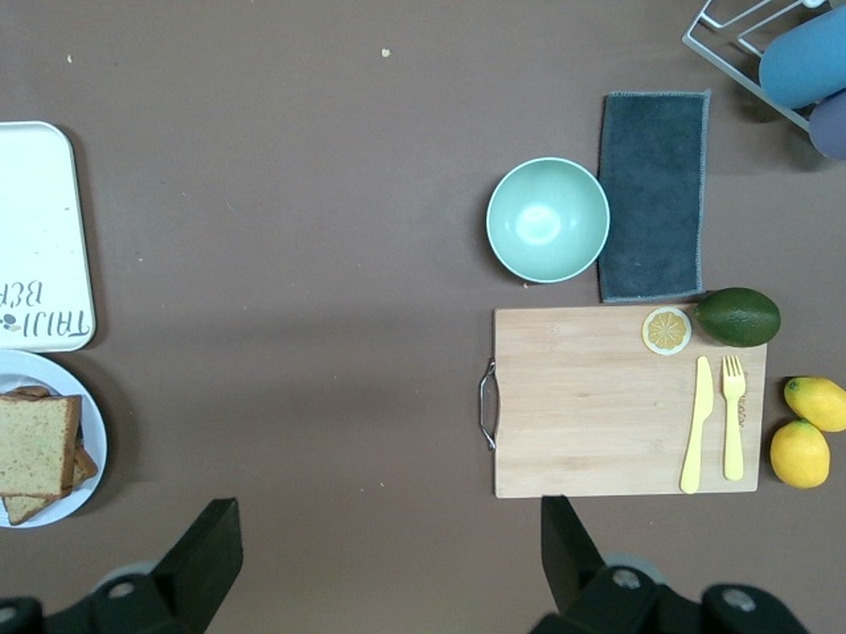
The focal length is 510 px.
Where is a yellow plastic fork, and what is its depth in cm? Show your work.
Position in the image: (732, 370)
Endpoints: (733, 355), (733, 480)
Apparent span = 480 − 355 = 125 px
Real span ≈ 15.7 cm
Depth = focal length × real span / apparent span = 510 × 15.7 / 125 = 64.1 cm
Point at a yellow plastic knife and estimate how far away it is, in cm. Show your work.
Position in the image: (703, 402)
Endpoints: (689, 493), (708, 361)
Apparent span = √((708 − 689)² + (493 − 361)²) = 133 px
Real span ≈ 16.7 cm
Depth = focal length × real span / apparent span = 510 × 16.7 / 133 = 64.0 cm
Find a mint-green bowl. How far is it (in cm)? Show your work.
Position in the image: (547, 208)
Endpoints: (547, 157), (547, 281)
Apparent span = 281 − 157 = 124 px
Real span ≈ 13.4 cm
Depth = focal length × real span / apparent span = 510 × 13.4 / 124 = 55.1 cm
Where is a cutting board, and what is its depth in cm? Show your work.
Position in the image: (595, 408)
Endpoints: (500, 401), (762, 401)
Apparent span = 762 − 500 = 262 px
Real span ≈ 32.1 cm
Depth = focal length × real span / apparent span = 510 × 32.1 / 262 = 62.5 cm
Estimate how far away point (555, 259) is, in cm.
58.0
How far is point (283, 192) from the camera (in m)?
0.596
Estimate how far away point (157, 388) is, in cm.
62.6
